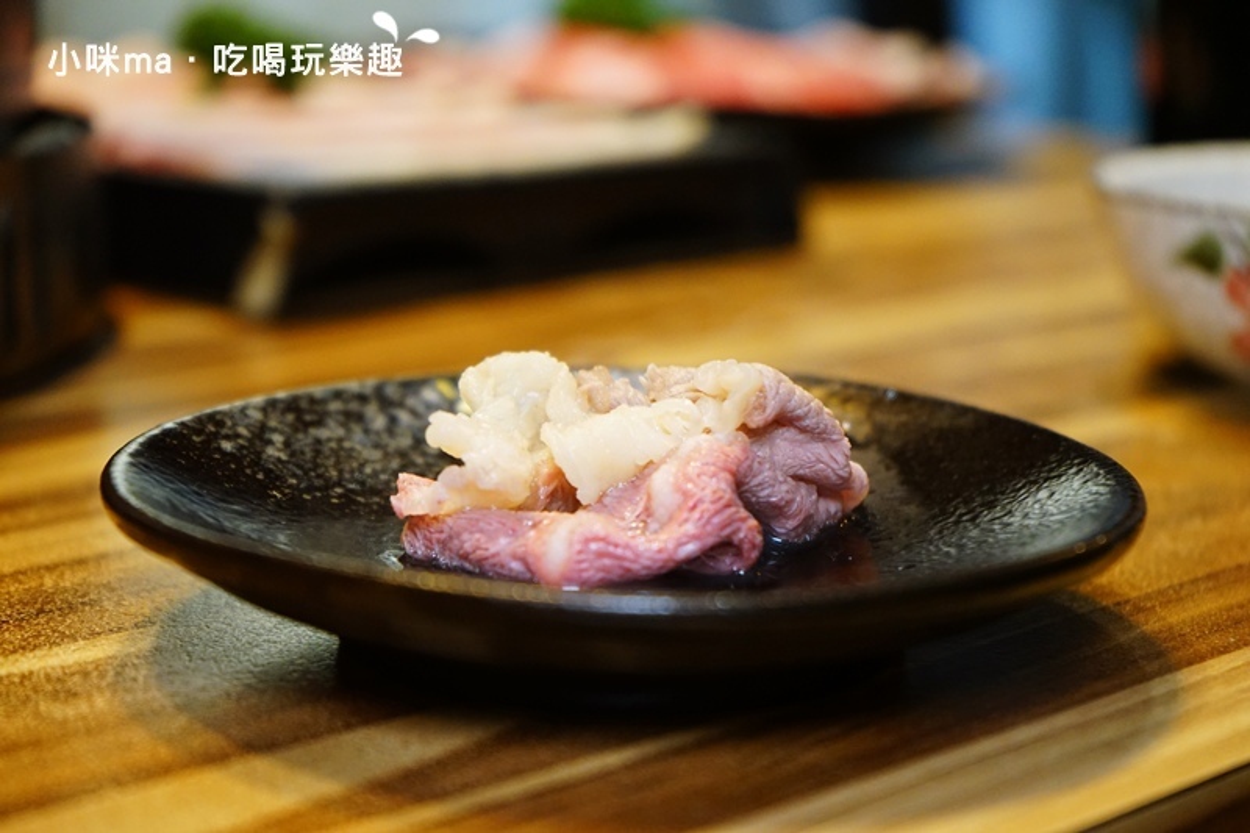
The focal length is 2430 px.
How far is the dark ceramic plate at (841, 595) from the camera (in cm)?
40.3
